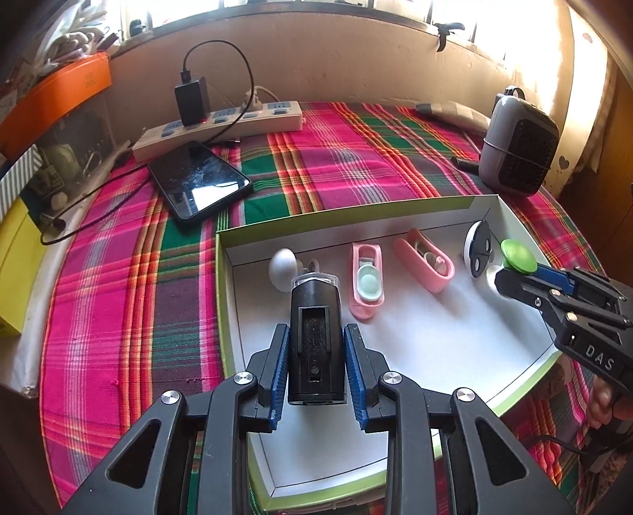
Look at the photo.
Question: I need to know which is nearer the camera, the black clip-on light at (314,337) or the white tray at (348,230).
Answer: black clip-on light

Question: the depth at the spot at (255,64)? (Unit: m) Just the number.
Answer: 0.318

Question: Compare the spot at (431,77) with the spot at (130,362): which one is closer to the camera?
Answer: spot at (130,362)

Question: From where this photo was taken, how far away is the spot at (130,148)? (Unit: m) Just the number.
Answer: 0.292

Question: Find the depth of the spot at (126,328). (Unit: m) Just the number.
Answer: 0.132

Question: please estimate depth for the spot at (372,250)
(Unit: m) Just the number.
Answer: 0.150

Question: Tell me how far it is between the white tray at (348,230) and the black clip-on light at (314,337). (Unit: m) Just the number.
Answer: 0.084

